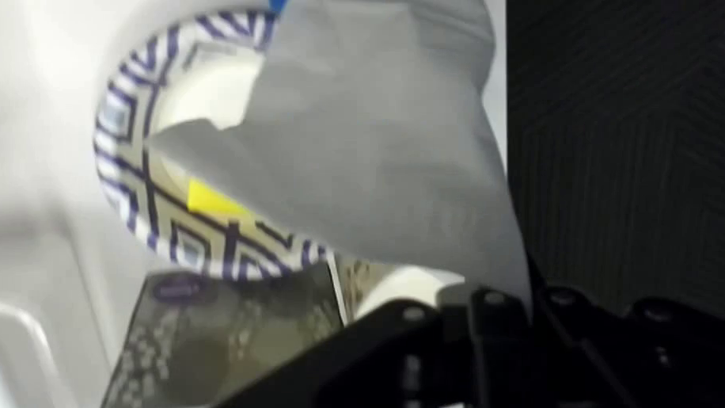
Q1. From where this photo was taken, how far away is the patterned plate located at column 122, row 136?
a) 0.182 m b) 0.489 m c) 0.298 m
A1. c

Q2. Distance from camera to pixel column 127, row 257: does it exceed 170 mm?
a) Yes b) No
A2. a

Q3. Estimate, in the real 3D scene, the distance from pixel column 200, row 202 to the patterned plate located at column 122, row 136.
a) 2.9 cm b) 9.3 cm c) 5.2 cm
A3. c

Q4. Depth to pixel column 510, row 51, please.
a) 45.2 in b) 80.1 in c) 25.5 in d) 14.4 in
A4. a

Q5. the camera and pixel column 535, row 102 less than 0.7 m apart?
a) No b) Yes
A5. a

